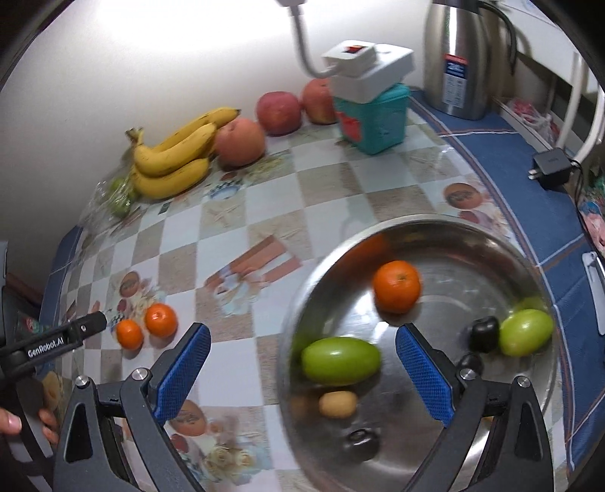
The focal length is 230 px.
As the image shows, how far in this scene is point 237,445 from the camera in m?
0.148

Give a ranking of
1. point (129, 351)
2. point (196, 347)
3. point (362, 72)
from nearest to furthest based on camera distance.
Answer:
point (196, 347), point (362, 72), point (129, 351)

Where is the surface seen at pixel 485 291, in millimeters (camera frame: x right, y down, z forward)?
(164, 28, 158)

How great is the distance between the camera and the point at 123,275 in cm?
27.6

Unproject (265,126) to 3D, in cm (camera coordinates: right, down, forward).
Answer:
(-5.5, -20.5, 31.0)

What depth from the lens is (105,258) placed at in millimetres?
309

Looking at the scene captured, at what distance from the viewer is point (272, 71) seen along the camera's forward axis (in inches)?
11.70

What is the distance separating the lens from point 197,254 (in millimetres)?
252

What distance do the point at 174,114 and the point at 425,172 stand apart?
0.432 m

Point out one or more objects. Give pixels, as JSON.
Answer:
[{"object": "steel bowl", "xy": [503, 242]}]

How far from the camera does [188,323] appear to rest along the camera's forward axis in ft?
0.705

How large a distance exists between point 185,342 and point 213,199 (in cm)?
24.0

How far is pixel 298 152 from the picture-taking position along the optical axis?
0.968 ft

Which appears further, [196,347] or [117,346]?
[117,346]

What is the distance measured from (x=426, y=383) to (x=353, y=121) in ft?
0.876

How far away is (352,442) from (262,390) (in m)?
0.086

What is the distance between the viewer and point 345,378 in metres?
0.140

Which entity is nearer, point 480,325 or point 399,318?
point 480,325
